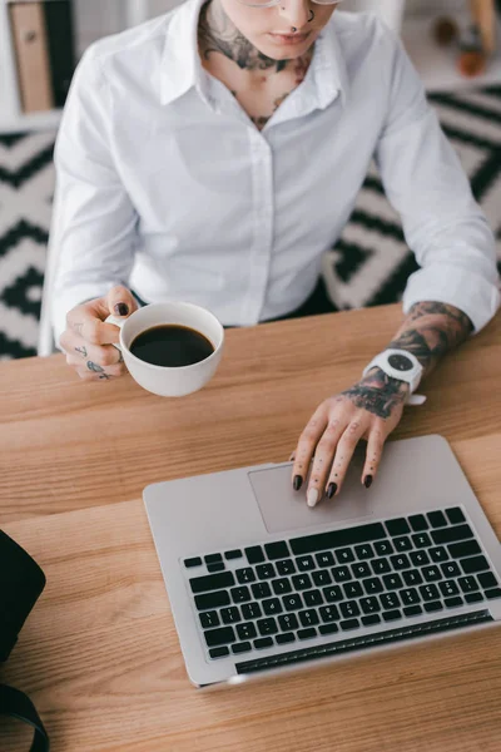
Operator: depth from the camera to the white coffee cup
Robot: 117 cm.
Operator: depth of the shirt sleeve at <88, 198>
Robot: 147 cm.
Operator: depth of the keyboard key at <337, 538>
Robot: 120 cm.
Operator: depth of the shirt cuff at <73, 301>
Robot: 141 cm.
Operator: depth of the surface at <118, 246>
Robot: 152 cm.
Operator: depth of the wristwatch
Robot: 134 cm.
